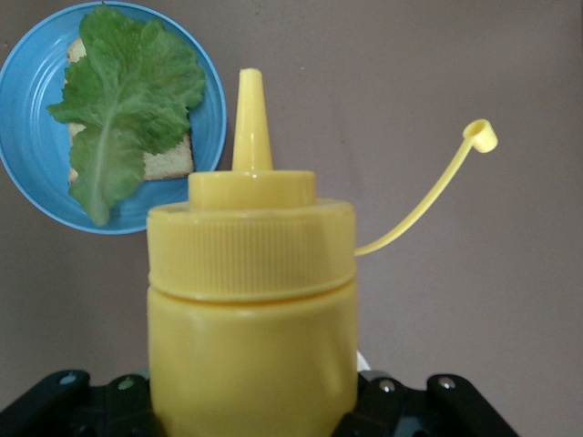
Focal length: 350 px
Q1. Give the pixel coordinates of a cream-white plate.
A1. not in view

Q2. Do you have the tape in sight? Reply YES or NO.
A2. NO

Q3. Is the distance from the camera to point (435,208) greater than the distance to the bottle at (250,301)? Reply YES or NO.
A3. YES

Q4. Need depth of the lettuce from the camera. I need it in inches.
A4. 11.3 inches

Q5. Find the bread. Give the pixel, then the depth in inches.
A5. (168,164), 12.2 inches

